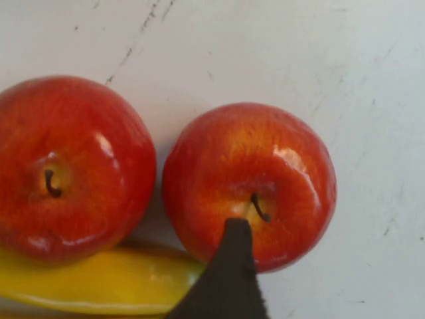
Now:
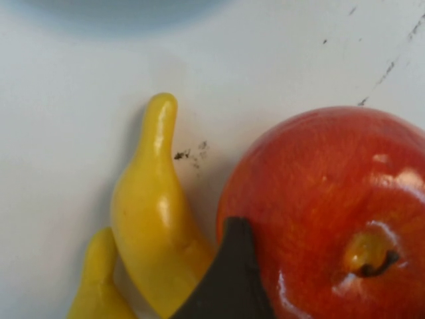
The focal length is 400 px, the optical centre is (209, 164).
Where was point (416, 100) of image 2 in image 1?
[150, 79]
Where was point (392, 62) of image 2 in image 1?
[130, 48]
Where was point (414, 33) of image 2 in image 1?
[144, 26]
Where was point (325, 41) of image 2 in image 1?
[76, 28]
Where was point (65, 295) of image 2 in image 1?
out of view
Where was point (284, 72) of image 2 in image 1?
[45, 51]
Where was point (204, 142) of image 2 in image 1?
out of view
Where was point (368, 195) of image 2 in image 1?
[43, 135]
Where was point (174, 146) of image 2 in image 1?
out of view
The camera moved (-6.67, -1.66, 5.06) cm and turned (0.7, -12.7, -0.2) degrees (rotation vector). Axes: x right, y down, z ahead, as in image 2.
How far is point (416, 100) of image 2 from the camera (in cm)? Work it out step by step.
In image 1: (150, 79)
Lens distortion: small
Corrected for the turn = (150, 79) rotated by (-0.7, 12.7, 0.2) degrees = (239, 85)
Parallax in x = 239 - 416 = -177 px
Pixels from centre = 239 - 209 = 30 px
Depth = (focal length * move right - pixels from centre * move ahead) / parallax = (400 * (-6.67) - 30 * 5.06) / (-177) = (-2668 - 151.8) / (-177) = -2819.8 / (-177) = 15.9 cm
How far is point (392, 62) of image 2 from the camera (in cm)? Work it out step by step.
In image 1: (130, 48)
Lens distortion: small
Corrected for the turn = (130, 48) rotated by (-0.7, 12.7, 0.2) degrees = (220, 55)
Parallax in x = 220 - 392 = -172 px
Pixels from centre = 220 - 209 = 11 px
Depth = (focal length * move right - pixels from centre * move ahead) / parallax = (400 * (-6.67) - 11 * 5.06) / (-172) = (-2668 - 55.66) / (-172) = -2723.66 / (-172) = 15.8 cm
